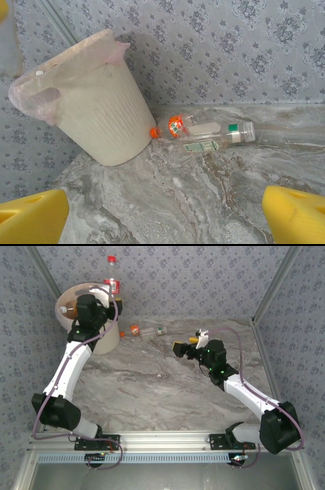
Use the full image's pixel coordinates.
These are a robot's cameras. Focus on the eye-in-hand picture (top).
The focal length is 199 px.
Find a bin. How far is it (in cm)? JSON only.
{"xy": [97, 116], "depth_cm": 45.8}
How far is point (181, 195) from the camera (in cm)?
39.9
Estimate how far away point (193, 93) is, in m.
0.622
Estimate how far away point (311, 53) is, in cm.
38.3
